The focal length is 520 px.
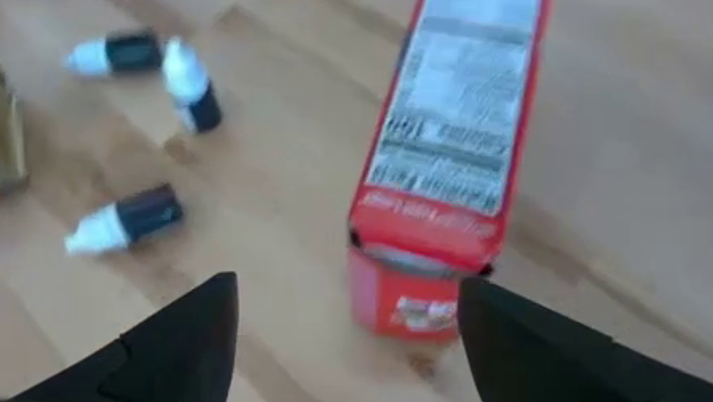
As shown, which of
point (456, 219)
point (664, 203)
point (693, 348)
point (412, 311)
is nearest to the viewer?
point (456, 219)

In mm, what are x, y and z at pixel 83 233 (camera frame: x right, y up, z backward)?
(-112, -13, -200)

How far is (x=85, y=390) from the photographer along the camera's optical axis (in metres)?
0.06

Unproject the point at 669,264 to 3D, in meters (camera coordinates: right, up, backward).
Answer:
(0.120, -0.024, -0.212)

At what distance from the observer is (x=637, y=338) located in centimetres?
19.8

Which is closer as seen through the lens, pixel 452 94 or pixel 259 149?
pixel 452 94

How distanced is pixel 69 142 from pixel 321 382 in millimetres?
166

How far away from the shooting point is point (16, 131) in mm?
234

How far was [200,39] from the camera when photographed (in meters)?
0.27

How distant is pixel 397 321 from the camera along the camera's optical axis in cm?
17.6

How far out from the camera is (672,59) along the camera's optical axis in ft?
0.86

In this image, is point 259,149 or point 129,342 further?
point 259,149

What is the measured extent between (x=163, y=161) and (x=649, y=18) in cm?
25.1

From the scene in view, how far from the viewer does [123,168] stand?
0.23 metres

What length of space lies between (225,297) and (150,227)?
129 millimetres

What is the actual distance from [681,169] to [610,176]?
3.0 centimetres

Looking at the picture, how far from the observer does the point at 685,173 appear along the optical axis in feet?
0.76

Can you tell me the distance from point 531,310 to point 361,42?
0.676ft

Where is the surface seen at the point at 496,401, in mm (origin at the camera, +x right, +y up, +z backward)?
(24, -35, -93)

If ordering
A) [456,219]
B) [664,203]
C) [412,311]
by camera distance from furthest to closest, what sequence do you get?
1. [664,203]
2. [412,311]
3. [456,219]

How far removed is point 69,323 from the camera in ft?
0.64

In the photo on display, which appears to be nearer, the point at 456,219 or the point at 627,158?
the point at 456,219

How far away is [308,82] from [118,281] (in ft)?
0.42
